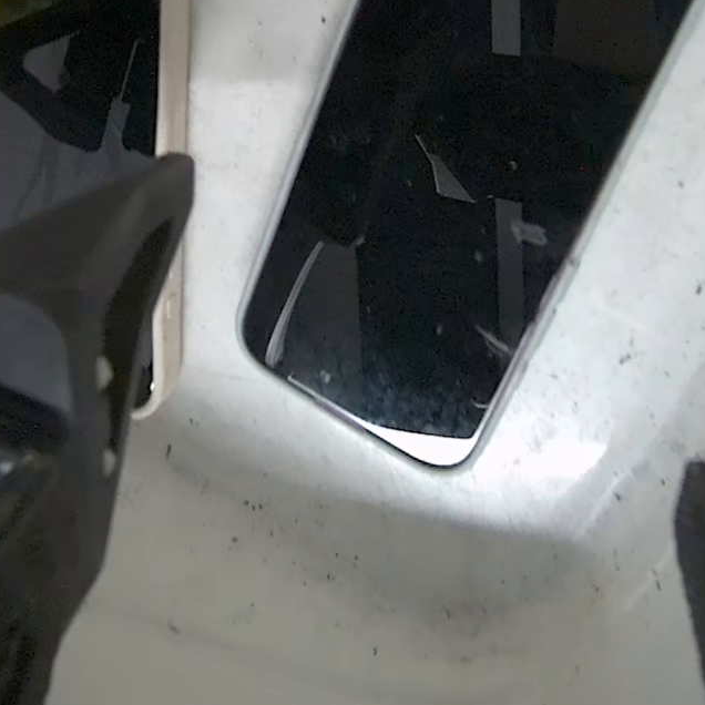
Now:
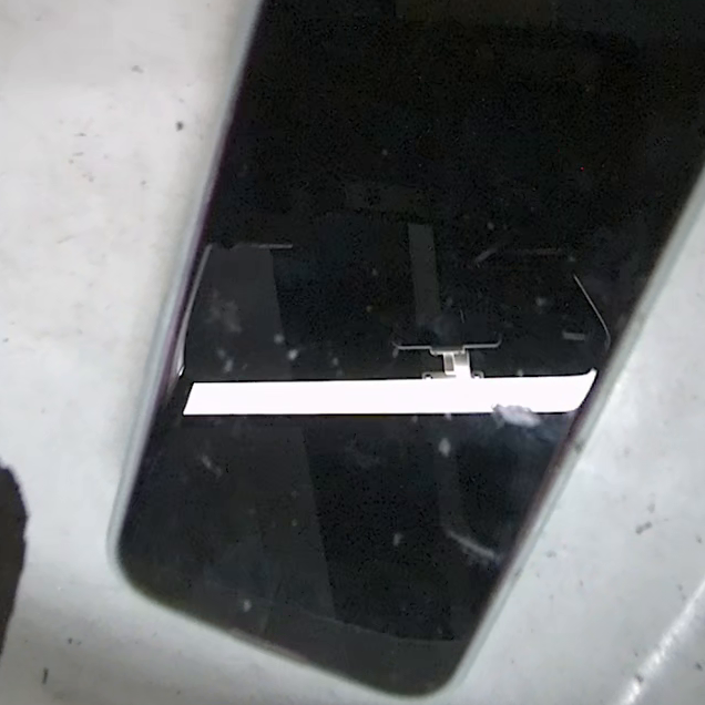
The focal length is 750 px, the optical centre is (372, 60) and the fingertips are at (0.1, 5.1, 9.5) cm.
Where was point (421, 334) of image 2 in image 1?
[466, 193]
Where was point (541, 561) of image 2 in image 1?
[546, 381]
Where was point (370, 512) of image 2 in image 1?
[420, 304]
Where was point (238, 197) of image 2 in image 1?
[355, 70]
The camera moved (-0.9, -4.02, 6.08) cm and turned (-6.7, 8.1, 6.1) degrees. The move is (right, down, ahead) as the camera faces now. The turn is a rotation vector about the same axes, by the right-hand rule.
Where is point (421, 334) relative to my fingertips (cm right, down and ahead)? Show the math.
Match in image 1: (466, 193)
Lens distortion: small
With the camera's turn undone = (466, 193) rotated by (6.7, -8.1, -6.1) degrees = (368, 98)
Shift in y = 98 - 334 = -236 px
Pixels from centre = 98 - 60 = 38 px
Depth = (focal length * move down - pixels from centre * move ahead) / shift = (750 * (-4.02) - 38 * 6.08) / (-236) = (-3015 - 231.04) / (-236) = -3246.04 / (-236) = 13.8 cm
Right of the camera ≈ 0.9 cm
Down from the camera ≈ 4.7 cm
Offset = (right, down, depth) - fingertips = (0.9, 4.7, 13.8) - (0.1, 5.1, 9.5) = (0.8, -0.4, 4.3) cm
Between the fingers? no
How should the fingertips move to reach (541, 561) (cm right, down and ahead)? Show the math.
Match in image 1: (546, 381)
Lens distortion: small
With the camera's turn undone = (546, 381) rotated by (6.7, -8.1, -6.1) degrees = (459, 262)
Shift in y = 262 - 561 = -299 px
Pixels from centre = 262 - 60 = 202 px
Depth = (focal length * move down - pixels from centre * move ahead) / shift = (750 * (-4.02) - 202 * 6.08) / (-299) = (-3015 - 1228.16) / (-299) = -4243.16 / (-299) = 14.2 cm
Right of the camera ≈ 3.2 cm
Down from the camera ≈ 8.9 cm
Offset = (right, down, depth) - fingertips = (3.2, 8.9, 14.2) - (0.1, 5.1, 9.5) = (3.1, 3.8, 4.7) cm
Between the fingers? no
